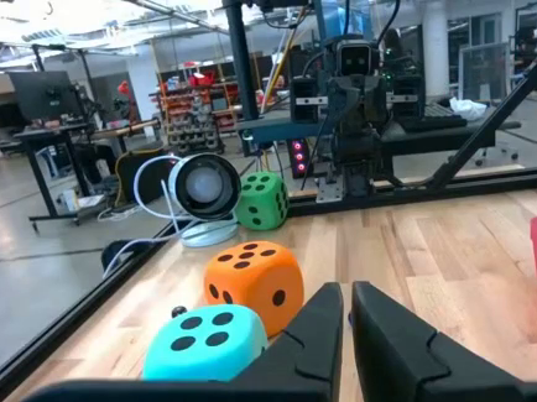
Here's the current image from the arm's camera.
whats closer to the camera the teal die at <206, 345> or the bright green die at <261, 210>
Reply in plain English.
The teal die, I think.
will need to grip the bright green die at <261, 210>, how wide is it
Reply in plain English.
The bright green die at <261, 210>: about 8.6 cm.
